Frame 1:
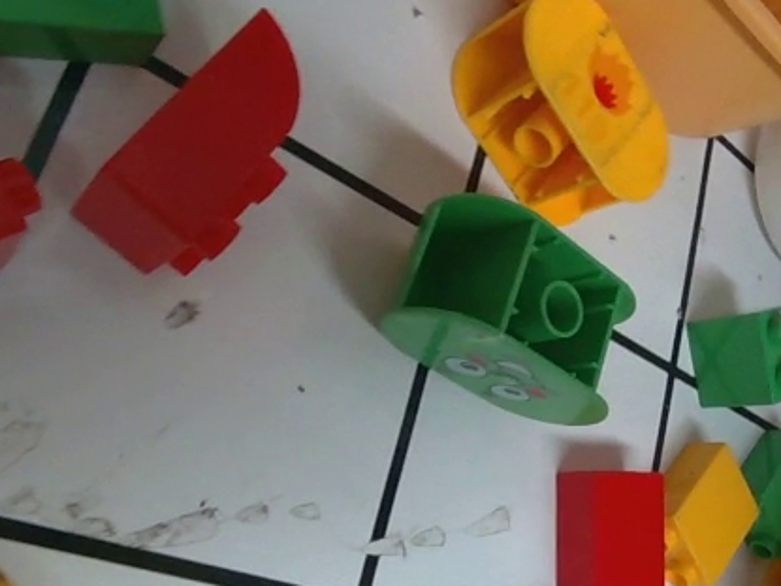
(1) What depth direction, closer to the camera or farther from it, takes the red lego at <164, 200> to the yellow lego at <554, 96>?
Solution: farther
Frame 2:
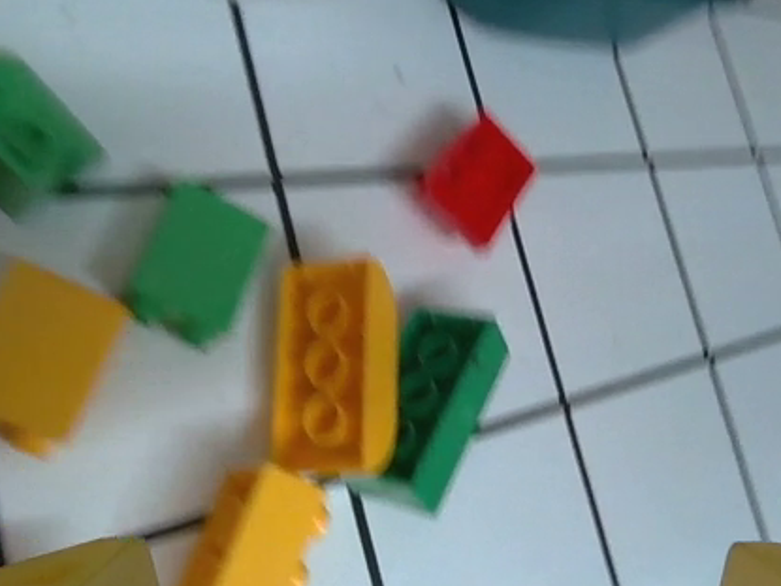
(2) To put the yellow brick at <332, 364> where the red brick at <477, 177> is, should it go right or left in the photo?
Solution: right
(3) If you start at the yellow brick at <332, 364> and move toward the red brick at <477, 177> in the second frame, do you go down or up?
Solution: up
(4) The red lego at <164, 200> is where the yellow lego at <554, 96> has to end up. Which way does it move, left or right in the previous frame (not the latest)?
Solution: left
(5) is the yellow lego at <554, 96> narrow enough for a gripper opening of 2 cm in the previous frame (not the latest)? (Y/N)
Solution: N
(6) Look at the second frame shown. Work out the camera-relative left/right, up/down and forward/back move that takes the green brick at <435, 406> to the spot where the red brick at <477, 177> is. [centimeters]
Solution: 1.5 cm to the right, 7.7 cm up, 4.1 cm forward
